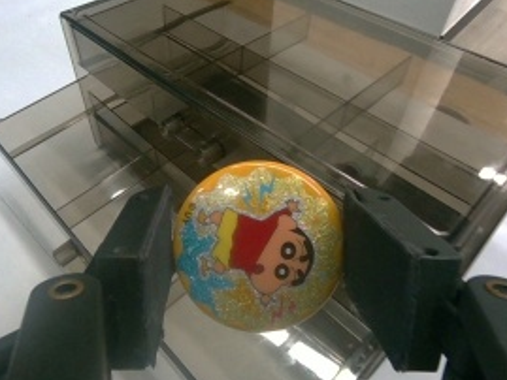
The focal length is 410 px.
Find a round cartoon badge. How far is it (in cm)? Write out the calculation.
Position in the image: (257, 245)
Edges: (258, 162), (258, 330)
Span in the image = 330 − 162 = 168 px
Actual span ≈ 3.7 cm
Distance from the camera = focal length × actual span ÷ span in the image = 410 × 3.7 ÷ 168 = 9.0 cm
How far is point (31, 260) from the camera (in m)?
0.24
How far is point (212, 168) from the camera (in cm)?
18.3
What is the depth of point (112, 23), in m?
0.24
